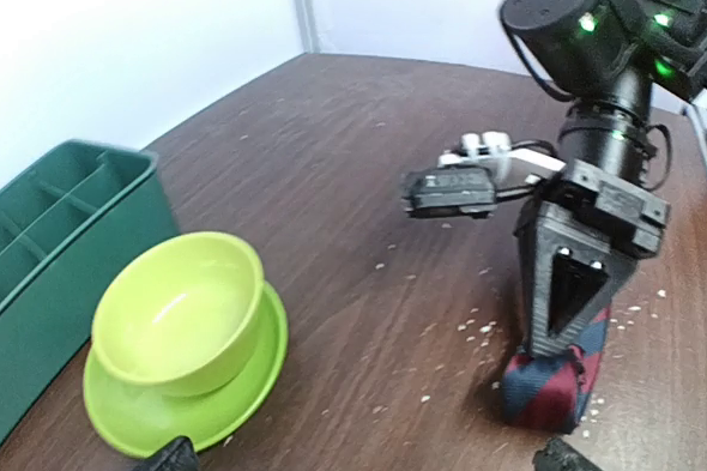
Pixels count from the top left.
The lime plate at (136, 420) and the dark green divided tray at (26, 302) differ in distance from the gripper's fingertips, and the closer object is the lime plate.
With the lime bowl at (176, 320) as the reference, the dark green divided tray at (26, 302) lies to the left in the picture.
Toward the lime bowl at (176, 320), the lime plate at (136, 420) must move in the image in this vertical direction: up.
